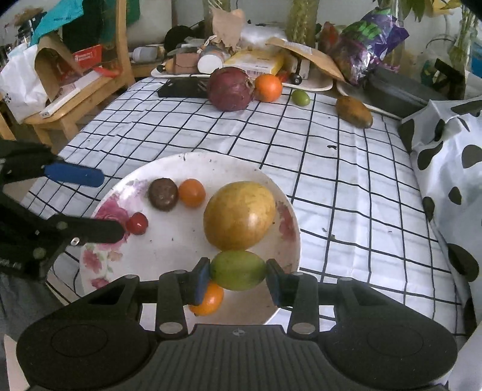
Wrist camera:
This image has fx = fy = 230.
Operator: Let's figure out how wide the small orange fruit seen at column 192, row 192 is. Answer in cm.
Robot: about 2.8 cm
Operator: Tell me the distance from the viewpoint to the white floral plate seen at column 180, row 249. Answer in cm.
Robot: about 20.5 cm
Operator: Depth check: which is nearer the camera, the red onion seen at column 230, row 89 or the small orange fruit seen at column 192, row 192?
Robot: the small orange fruit
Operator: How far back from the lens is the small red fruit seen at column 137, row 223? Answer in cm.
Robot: about 20.5 cm
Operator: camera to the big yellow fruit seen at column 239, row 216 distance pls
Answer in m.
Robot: about 0.171 m
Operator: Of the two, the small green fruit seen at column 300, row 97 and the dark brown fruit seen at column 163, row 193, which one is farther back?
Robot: the small green fruit
